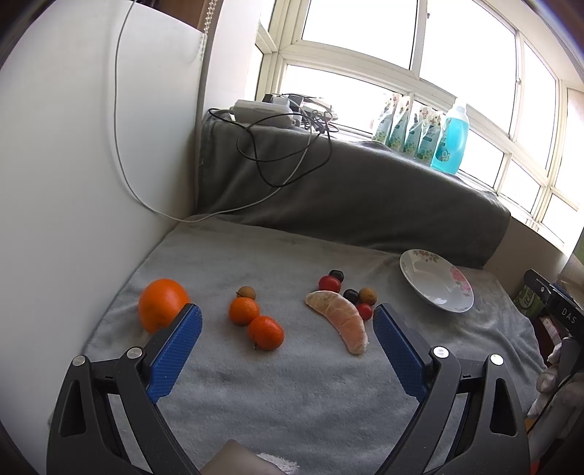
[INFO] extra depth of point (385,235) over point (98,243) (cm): 27.3
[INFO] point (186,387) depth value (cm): 17.4
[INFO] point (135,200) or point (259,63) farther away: point (259,63)
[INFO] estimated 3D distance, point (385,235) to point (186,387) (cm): 46.7
